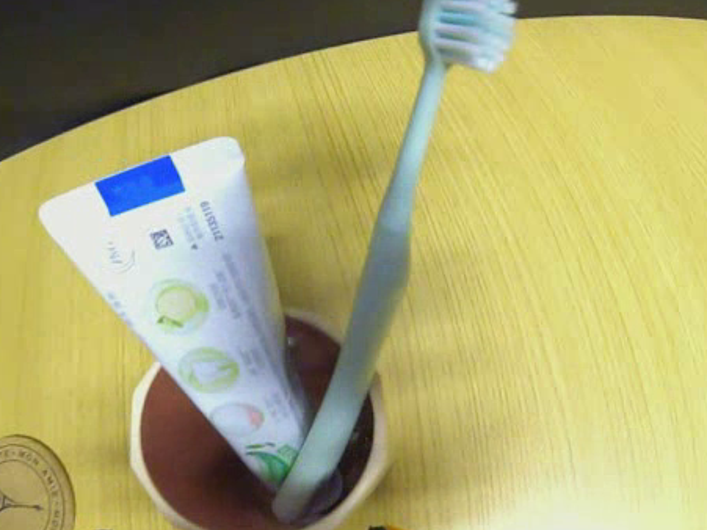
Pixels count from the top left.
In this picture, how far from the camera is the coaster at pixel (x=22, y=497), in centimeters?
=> 21.1 cm.
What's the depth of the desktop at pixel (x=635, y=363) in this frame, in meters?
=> 0.217 m.
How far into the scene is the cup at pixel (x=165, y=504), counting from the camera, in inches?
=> 4.9 in.
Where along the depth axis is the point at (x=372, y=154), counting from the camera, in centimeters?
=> 29.5 cm.
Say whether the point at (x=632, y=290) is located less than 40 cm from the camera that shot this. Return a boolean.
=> True
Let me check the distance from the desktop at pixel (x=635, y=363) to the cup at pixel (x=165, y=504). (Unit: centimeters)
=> 21.8 cm.
